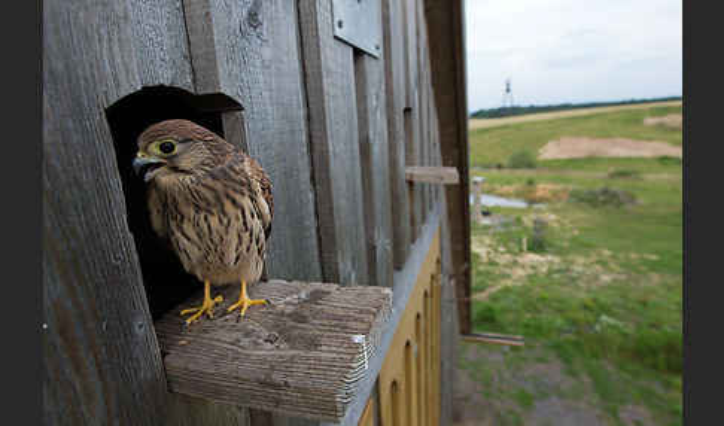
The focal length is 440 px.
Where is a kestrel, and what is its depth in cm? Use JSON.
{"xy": [207, 206], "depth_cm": 41.1}
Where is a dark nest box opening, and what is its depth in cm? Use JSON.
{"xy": [124, 143], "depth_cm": 52.1}
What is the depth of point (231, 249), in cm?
43.3
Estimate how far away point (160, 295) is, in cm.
59.0
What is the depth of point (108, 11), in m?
0.338
